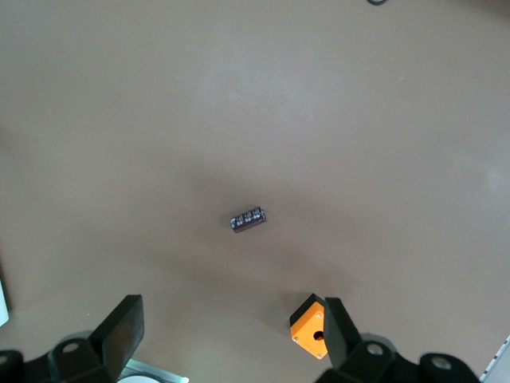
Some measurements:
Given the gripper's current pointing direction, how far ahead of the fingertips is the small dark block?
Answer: Looks like 15.8 inches.
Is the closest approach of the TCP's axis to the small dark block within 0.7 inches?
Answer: No.
